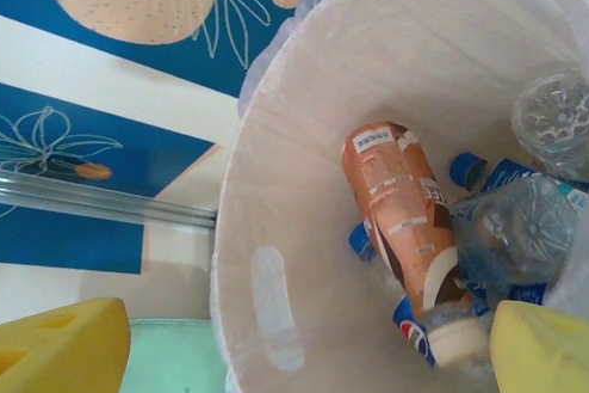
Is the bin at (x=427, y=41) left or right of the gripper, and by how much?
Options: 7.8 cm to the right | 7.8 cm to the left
7.8 cm to the right
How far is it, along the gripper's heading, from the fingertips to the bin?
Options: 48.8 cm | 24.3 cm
24.3 cm
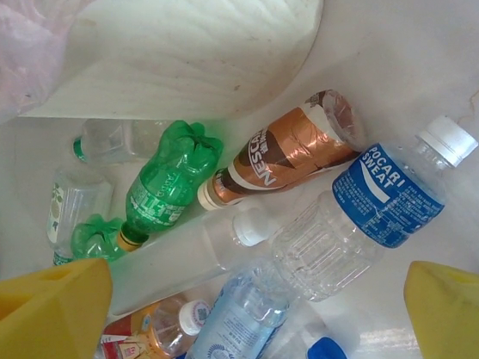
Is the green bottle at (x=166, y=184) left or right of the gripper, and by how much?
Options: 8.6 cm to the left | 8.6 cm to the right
8.6 cm to the left
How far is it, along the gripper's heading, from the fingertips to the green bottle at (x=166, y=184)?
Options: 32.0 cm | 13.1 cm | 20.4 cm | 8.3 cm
20.4 cm
